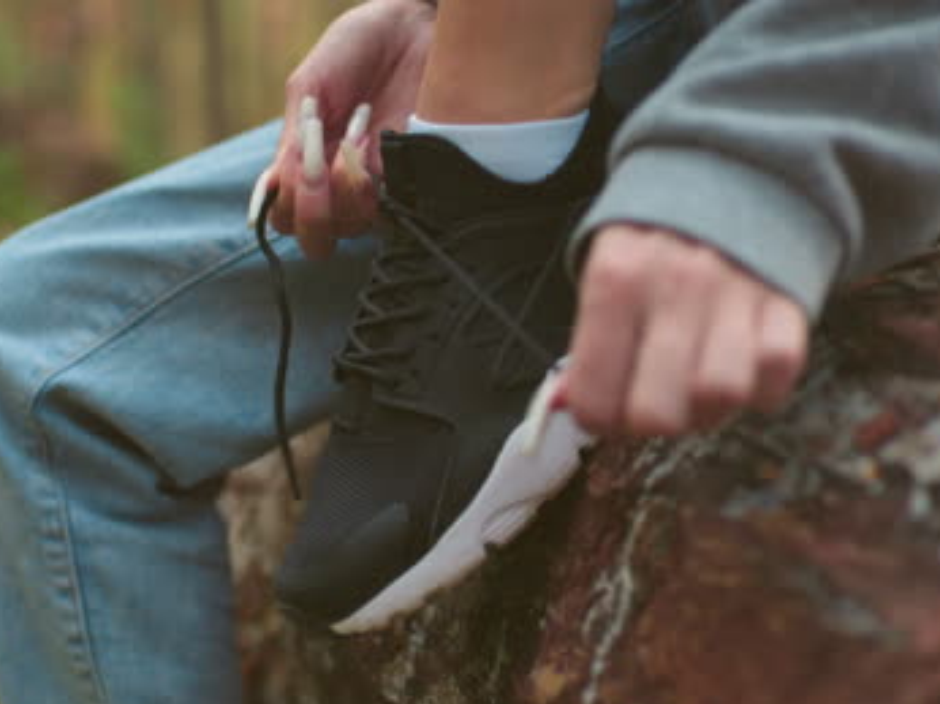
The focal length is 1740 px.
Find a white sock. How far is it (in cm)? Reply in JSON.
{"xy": [512, 145], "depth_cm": 75.4}
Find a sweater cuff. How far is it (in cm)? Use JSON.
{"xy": [724, 216], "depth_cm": 59.8}
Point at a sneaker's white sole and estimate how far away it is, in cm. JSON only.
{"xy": [482, 520], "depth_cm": 74.6}
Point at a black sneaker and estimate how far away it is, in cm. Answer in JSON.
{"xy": [441, 381], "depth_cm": 75.9}
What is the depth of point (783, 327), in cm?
59.1
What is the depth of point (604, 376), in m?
0.61
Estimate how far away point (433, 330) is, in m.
0.77
